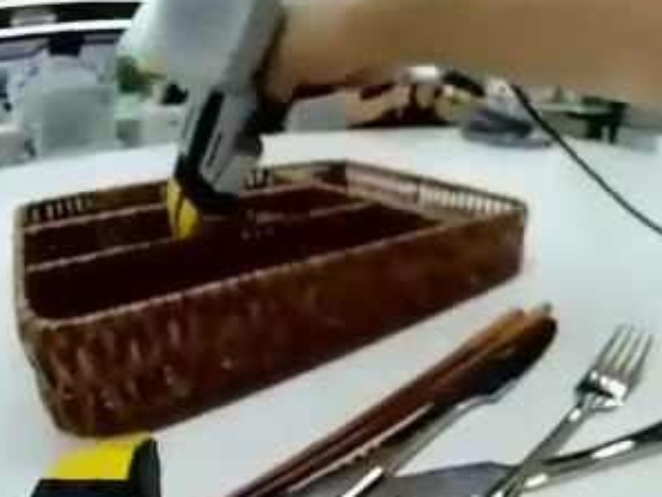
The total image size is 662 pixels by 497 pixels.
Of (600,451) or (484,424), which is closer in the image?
(600,451)

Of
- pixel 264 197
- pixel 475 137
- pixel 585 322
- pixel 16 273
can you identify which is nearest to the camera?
pixel 16 273

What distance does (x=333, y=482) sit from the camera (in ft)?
0.494

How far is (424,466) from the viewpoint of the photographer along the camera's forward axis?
6.23 inches

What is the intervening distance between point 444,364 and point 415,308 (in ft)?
0.193

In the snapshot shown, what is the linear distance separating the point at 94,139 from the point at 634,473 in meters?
2.048

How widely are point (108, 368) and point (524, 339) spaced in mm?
205

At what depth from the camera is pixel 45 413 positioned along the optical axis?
0.177 m

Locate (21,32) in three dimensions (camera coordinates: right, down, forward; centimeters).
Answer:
(-265.6, -174.0, 301.4)

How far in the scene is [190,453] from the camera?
164 mm

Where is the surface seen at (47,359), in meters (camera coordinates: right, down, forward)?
(-0.113, 0.043, 0.159)

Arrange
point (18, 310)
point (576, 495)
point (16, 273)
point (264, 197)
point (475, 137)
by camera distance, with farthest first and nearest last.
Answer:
point (475, 137), point (264, 197), point (16, 273), point (18, 310), point (576, 495)

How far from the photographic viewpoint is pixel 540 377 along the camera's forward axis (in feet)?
0.683

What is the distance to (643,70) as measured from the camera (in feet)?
0.584

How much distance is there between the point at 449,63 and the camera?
9.23 inches

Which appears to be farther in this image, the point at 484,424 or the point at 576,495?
the point at 484,424

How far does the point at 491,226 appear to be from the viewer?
303 millimetres

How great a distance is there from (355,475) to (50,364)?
0.125 meters

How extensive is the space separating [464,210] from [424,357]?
20.8 cm

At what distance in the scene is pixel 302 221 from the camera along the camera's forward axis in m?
0.314

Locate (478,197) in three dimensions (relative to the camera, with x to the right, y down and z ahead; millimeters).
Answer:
(127, -44, 393)

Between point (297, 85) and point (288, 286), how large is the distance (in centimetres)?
12.2

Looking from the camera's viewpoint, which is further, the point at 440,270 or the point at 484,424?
the point at 440,270
